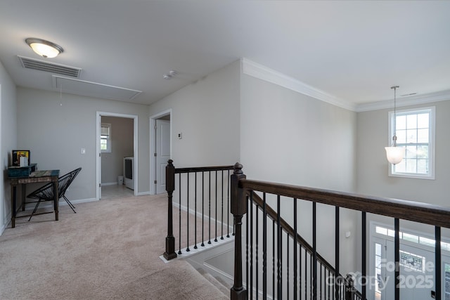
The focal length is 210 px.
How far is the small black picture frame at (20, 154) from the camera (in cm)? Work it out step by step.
Edges: (11, 158), (30, 158)
Physical span ≈ 30.3 cm
Apparent span = 30 − 11 = 19 px
Distance from the camera = focal length × physical span ÷ apparent span = 210 × 30.3 ÷ 19 = 334.9 cm
